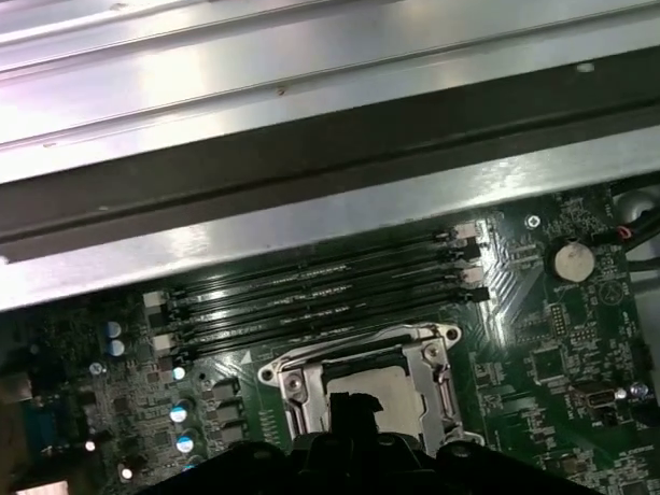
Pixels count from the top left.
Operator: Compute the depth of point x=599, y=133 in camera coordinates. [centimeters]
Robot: 6.6 cm
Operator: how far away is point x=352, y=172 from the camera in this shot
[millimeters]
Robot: 64 mm
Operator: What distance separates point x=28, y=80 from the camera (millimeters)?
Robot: 235 mm
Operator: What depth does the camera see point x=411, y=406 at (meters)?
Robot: 0.206 m
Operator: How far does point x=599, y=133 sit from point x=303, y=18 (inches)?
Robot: 8.5 in
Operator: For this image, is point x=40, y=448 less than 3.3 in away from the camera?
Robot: no
